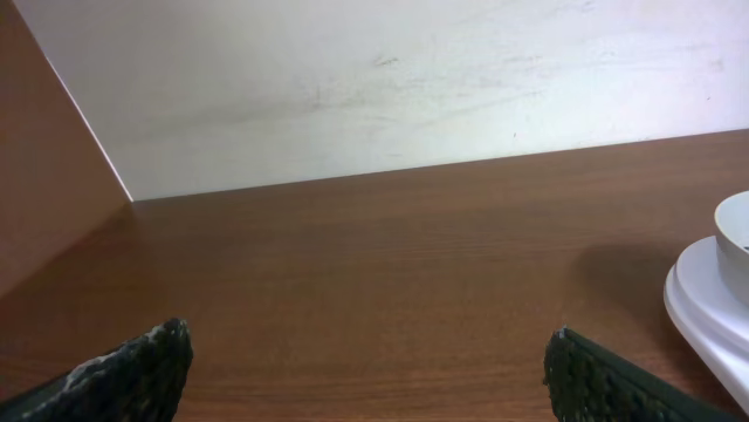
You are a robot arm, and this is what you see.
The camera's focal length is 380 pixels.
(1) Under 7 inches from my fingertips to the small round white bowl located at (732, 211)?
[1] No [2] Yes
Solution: 1
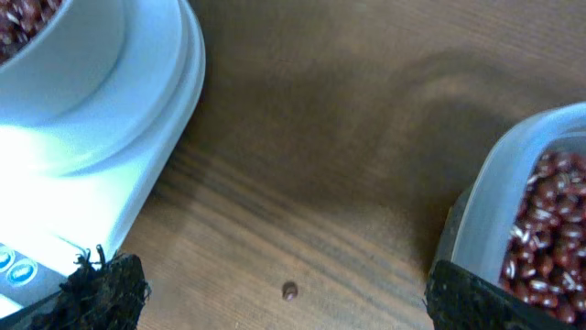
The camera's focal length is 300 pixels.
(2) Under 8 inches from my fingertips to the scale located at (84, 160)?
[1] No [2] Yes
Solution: 2
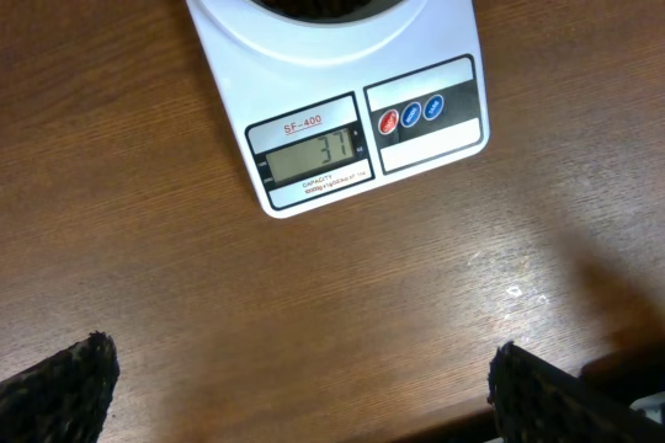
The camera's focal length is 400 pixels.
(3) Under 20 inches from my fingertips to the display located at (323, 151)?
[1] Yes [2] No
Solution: 1
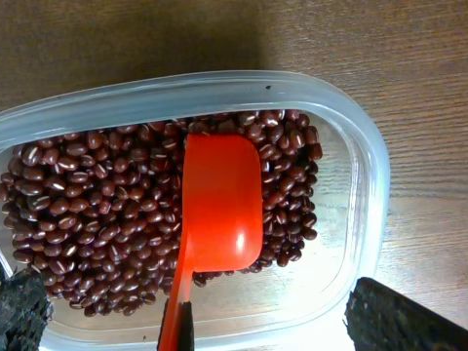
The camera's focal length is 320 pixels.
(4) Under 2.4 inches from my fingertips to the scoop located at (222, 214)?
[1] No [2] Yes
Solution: 2
